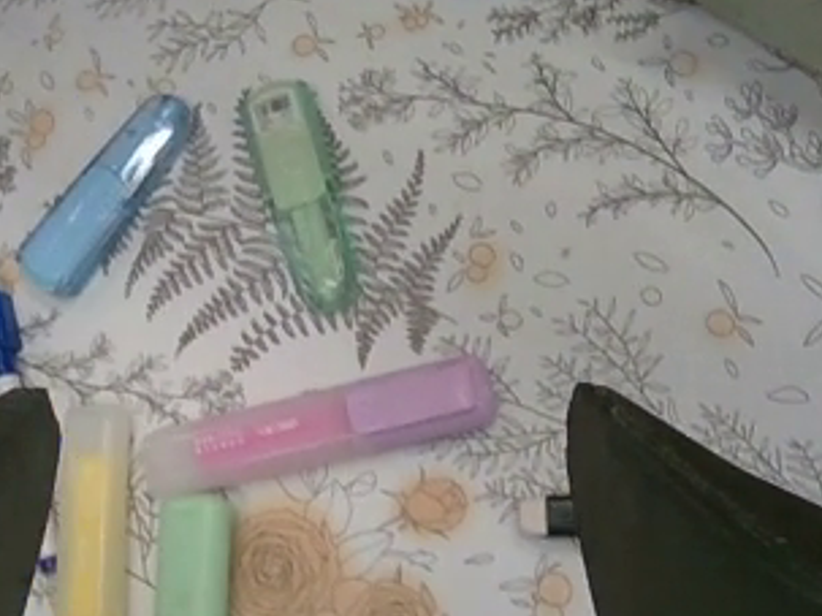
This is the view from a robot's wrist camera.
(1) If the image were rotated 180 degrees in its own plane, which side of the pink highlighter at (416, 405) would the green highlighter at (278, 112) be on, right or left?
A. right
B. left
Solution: A
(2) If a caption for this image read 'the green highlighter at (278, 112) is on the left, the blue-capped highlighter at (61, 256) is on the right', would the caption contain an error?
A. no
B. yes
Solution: B
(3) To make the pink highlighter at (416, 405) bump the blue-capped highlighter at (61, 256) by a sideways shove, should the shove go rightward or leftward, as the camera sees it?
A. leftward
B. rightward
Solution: A
